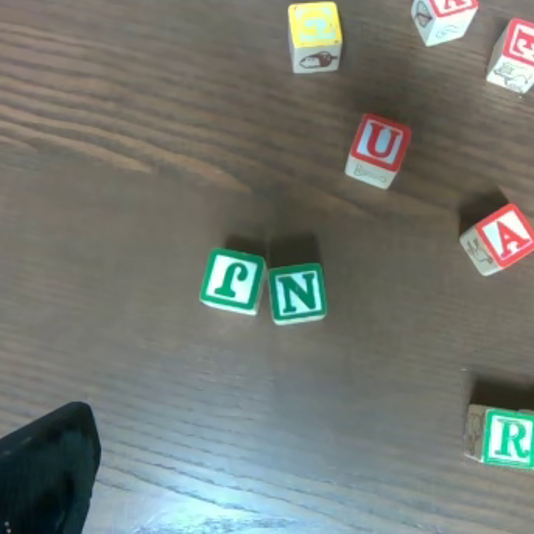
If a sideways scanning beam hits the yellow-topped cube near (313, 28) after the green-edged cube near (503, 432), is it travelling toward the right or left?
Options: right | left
left
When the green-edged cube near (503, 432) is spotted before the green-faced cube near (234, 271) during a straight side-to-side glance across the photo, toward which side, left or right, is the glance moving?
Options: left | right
left
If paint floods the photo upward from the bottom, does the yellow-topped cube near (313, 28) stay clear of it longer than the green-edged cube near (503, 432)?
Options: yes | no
yes
